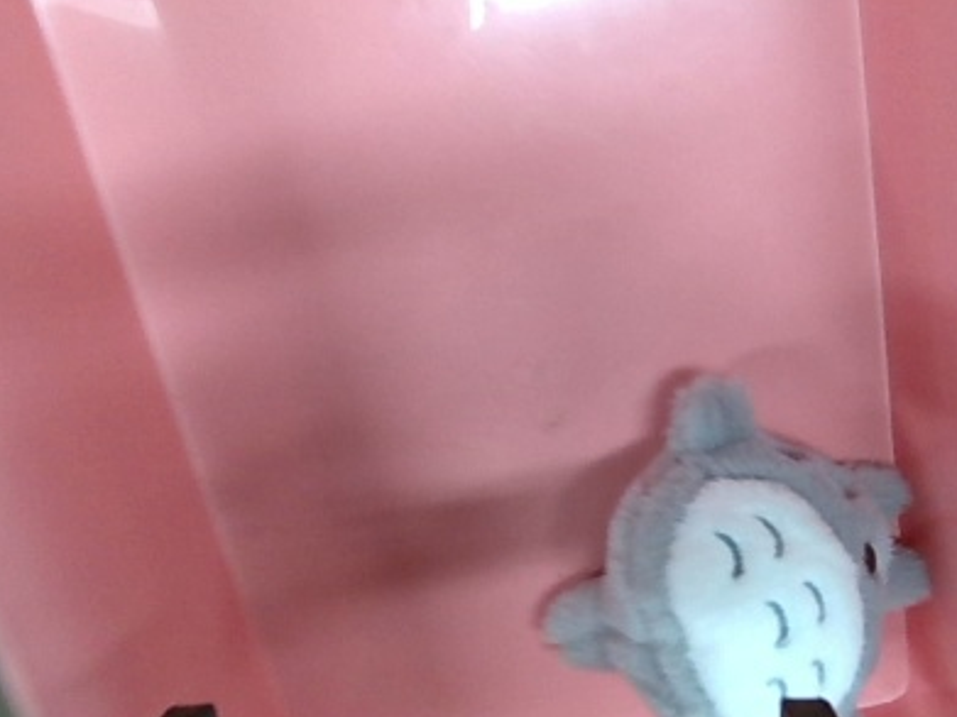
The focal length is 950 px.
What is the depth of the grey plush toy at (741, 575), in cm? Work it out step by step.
Real size ≈ 7.8 cm
Edges: (622, 502), (874, 657)
Size in the image = sqrt((874 - 622)^2 + (657 - 502)^2) = 296 px
Distance from the camera = focal length * real size / size in the image = 950 * 7.8 / 296 = 25.0 cm
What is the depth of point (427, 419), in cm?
29.3
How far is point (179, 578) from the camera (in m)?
0.28
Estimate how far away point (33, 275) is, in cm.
23.5
